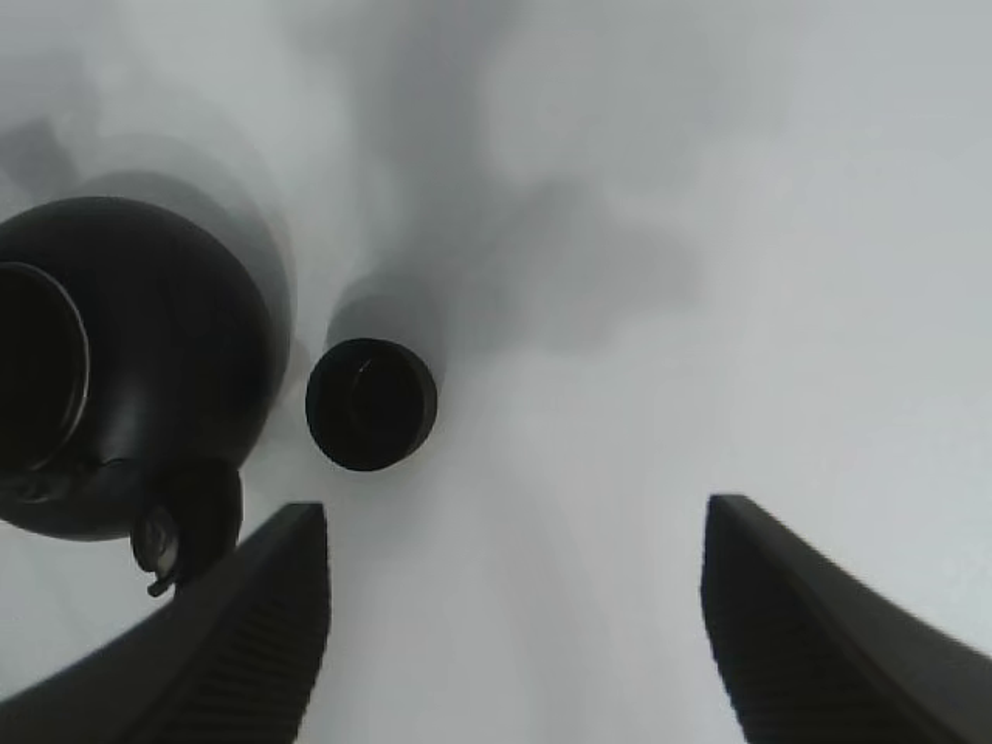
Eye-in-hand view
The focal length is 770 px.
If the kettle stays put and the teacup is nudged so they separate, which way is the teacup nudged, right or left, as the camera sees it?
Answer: Right.
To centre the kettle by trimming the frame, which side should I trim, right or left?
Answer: Right.
